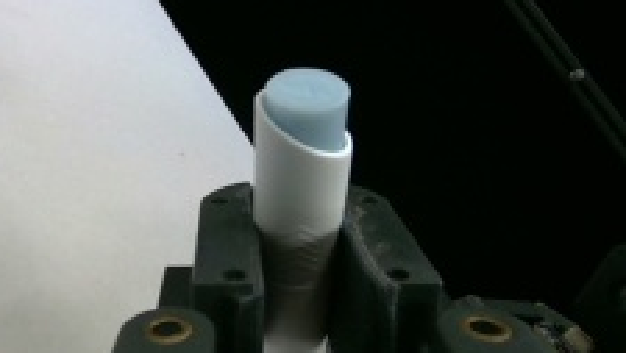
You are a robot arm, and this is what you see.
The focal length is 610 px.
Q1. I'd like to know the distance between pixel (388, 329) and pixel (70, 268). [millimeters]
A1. 196 mm.

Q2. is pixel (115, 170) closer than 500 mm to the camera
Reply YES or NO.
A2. YES.

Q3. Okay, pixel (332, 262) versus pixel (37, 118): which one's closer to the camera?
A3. Pixel (332, 262).

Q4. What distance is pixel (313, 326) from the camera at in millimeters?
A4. 102 mm.

